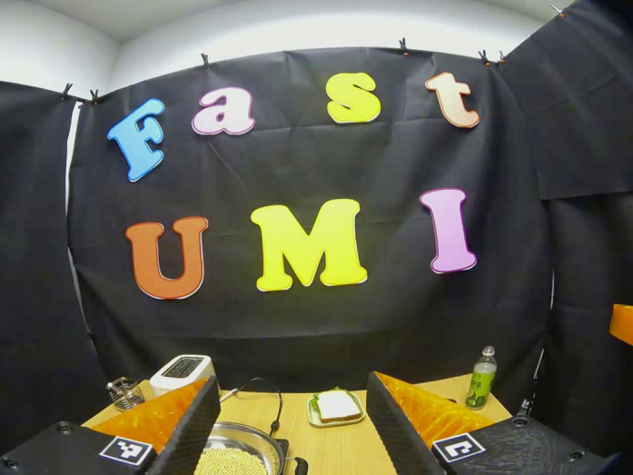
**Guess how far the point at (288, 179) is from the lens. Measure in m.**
0.888

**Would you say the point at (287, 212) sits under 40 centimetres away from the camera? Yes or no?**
no

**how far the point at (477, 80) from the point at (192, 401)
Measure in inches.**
52.6

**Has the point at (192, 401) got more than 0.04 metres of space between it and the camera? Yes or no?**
yes

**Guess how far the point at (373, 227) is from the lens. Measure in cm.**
89.0

